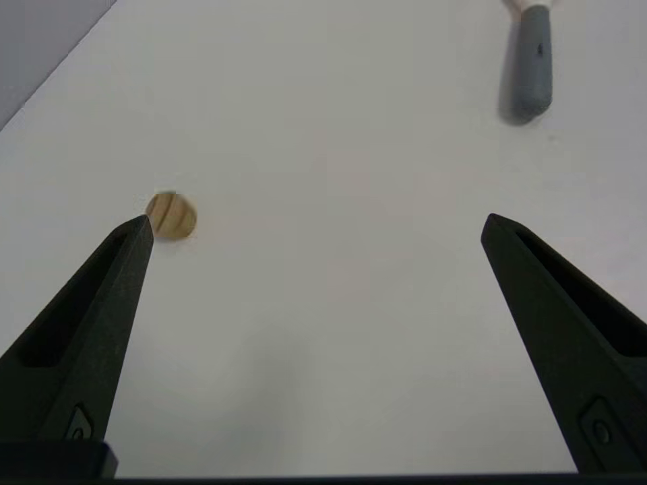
distance from camera to the spot at pixel (567, 139) (mm):
319
distant one of the spot at pixel (211, 445), the spot at pixel (75, 407):
spot at pixel (211, 445)
the spot at pixel (48, 71) depth value (mm):
380
